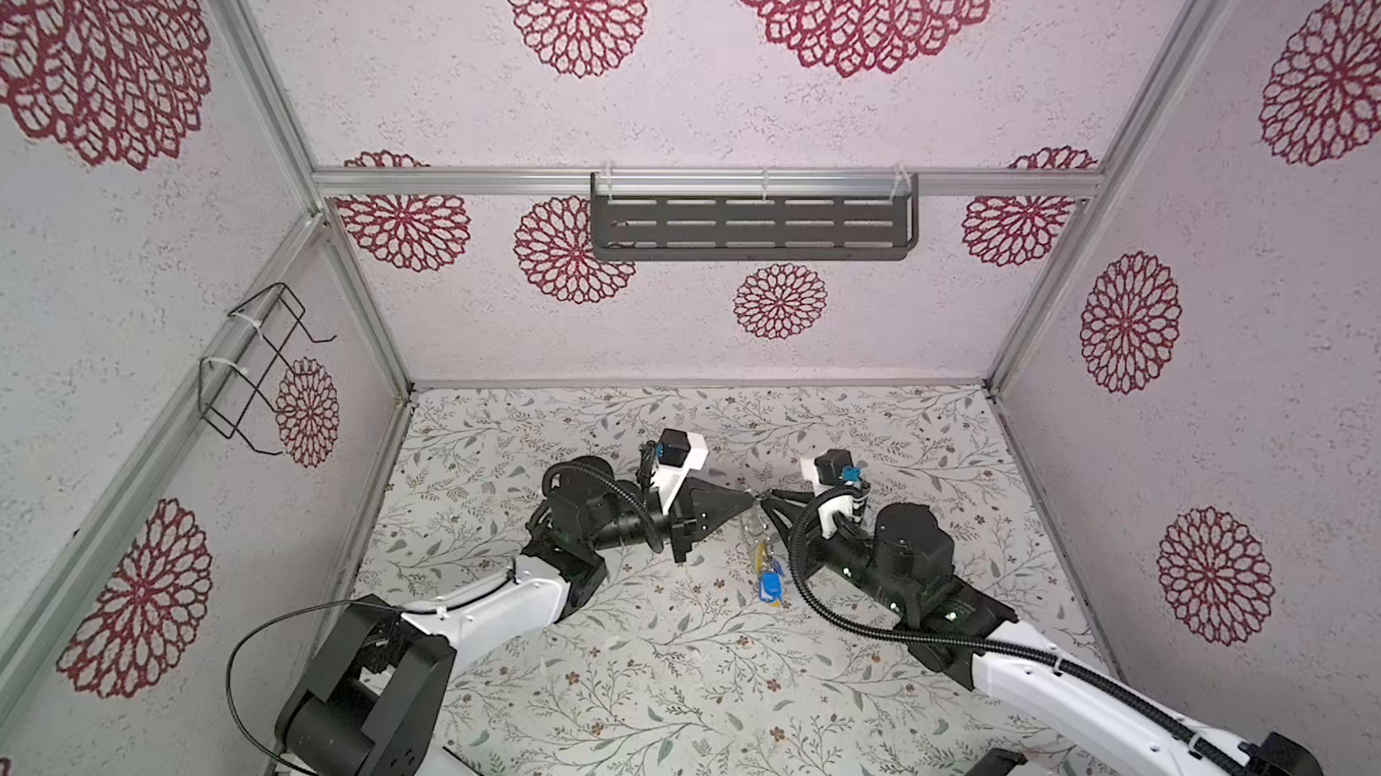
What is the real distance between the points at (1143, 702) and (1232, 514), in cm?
45.4
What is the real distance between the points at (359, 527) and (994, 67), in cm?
119.3
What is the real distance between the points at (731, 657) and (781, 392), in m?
0.545
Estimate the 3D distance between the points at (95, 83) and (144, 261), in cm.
16.6
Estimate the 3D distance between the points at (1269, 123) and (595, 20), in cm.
79.9
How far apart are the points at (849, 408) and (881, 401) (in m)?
0.067
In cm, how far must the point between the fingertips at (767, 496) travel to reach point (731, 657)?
27.3
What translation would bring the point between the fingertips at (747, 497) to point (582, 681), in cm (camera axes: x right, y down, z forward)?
-21.4, 26.6, 13.4
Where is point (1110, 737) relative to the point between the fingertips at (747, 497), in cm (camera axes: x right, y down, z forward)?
24.3, 15.9, -26.4
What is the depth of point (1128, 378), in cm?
94.1
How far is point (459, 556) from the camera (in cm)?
100.3
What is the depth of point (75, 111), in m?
0.587
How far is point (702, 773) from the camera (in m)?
0.798
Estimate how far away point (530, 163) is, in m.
0.939
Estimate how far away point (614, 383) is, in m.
1.252
